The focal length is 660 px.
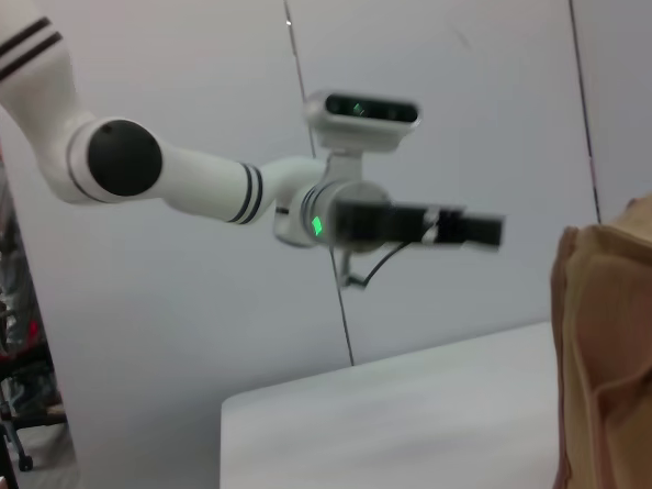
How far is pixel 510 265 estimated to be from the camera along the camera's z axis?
3.152 feet

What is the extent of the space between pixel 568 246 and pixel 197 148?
62.4 centimetres

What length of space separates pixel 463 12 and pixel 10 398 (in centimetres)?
293.0

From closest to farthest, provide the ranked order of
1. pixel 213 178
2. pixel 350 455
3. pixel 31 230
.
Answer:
pixel 213 178 < pixel 350 455 < pixel 31 230

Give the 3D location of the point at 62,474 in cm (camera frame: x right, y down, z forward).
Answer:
(-101.4, 88.3, 259.8)

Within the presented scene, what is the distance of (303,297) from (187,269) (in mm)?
162

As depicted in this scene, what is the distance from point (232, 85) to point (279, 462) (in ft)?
1.584

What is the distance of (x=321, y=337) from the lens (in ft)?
3.060

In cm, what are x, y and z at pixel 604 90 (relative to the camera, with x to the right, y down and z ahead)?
(39.2, -21.7, 93.8)

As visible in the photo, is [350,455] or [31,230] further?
[31,230]

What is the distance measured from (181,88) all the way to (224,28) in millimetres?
96

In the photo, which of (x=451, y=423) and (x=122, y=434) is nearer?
(x=451, y=423)

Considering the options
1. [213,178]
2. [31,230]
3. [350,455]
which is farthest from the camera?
[31,230]

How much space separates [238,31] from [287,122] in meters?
0.131

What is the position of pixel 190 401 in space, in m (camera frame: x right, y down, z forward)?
(-0.185, 0.215, 0.916)

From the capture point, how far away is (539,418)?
65.0cm

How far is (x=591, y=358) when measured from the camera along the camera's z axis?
0.321 m

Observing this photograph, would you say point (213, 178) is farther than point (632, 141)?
No

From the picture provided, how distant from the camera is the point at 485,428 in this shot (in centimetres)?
65.2

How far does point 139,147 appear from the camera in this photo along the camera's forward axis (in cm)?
51.5

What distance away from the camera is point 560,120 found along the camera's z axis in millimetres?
950

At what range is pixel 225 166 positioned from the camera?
585 mm

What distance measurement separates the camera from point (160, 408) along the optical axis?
91.2 cm
